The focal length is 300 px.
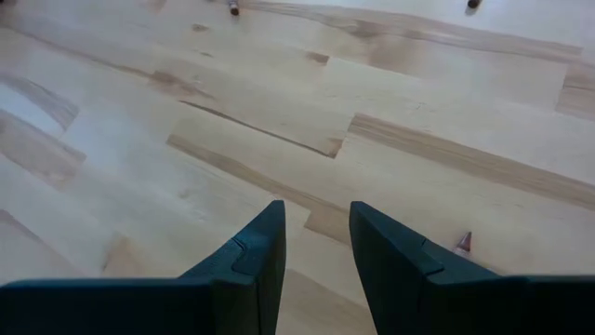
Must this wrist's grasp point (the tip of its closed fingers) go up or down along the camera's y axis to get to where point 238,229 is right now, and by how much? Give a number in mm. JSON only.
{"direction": "down", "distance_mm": 31}

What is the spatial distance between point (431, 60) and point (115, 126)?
30.7cm

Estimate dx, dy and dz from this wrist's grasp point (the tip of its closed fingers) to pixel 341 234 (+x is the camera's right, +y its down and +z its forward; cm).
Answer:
(2.3, 3.0, 11.1)

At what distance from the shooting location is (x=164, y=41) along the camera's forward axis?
1.082ft

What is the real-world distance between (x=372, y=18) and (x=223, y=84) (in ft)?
0.492

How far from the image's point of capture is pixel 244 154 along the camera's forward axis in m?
0.260

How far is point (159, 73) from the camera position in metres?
0.316

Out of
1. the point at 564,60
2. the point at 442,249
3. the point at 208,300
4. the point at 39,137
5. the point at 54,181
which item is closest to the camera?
the point at 208,300

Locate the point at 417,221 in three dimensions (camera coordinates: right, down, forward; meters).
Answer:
(0.085, 0.038, 0.209)

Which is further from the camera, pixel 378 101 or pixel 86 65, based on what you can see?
pixel 86 65

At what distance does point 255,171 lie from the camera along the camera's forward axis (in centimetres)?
25.3

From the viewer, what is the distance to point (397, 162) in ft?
0.738

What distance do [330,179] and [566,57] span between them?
19.2cm

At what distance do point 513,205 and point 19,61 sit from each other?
56.3cm

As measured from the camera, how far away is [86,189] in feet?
0.964

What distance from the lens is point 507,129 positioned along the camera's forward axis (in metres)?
0.212

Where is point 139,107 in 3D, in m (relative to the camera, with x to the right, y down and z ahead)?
(-0.160, -0.062, 0.309)

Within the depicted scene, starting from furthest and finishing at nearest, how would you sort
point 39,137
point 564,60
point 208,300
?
point 39,137
point 564,60
point 208,300

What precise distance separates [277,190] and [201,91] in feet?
0.431

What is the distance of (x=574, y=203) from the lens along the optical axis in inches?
7.42

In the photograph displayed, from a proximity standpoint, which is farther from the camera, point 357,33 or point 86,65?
point 86,65

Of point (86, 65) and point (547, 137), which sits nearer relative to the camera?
point (547, 137)

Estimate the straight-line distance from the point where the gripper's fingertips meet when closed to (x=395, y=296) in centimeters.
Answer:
4.2

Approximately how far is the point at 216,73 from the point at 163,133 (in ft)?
0.257

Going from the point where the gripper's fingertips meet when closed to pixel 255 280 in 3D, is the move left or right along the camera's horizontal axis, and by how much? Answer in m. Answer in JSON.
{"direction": "left", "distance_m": 0.018}

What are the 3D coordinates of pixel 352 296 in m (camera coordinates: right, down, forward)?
(0.039, 0.088, 0.205)

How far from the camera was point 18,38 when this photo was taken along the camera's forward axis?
16.03 inches
